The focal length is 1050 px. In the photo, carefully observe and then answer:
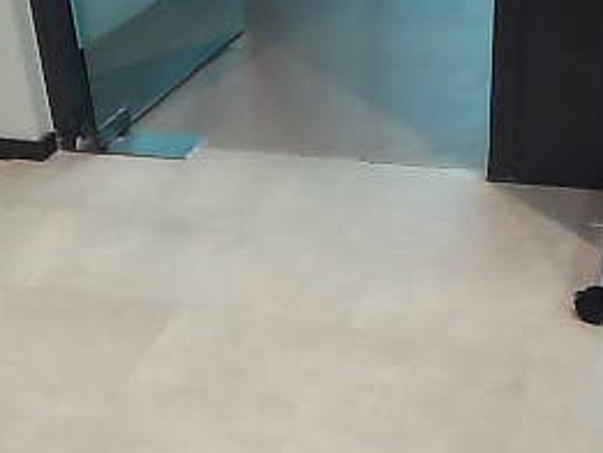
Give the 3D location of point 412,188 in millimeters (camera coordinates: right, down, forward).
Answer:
(242, -83, 2317)

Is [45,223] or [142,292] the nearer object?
[142,292]

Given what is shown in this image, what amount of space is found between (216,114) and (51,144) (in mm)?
451

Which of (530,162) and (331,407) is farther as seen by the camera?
(530,162)

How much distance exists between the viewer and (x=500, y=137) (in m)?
2.28

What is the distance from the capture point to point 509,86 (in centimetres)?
221.7

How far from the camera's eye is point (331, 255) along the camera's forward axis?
81.33 inches

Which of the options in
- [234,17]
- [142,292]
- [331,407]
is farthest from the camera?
[234,17]

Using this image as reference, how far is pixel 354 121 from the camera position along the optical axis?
2.69 m

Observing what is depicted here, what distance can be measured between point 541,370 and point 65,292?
2.939 ft

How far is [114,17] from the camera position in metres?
2.66

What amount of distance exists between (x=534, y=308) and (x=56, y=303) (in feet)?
2.87

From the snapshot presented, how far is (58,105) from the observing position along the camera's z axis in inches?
101.83

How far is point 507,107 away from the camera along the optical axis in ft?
7.35

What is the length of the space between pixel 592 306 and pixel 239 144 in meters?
1.08

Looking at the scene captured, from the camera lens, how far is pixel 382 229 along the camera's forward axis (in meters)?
2.14

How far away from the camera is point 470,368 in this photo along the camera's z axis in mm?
1695

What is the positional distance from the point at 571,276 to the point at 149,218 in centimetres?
89.0

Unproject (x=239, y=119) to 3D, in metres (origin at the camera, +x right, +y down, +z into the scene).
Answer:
(-0.164, -0.282, 2.762)

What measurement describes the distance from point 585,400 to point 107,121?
149.7 cm

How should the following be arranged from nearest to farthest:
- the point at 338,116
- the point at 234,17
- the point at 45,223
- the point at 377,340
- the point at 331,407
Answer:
1. the point at 331,407
2. the point at 377,340
3. the point at 45,223
4. the point at 338,116
5. the point at 234,17

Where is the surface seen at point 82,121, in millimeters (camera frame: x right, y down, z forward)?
(-547, -262, 2602)

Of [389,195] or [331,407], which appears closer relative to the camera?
[331,407]
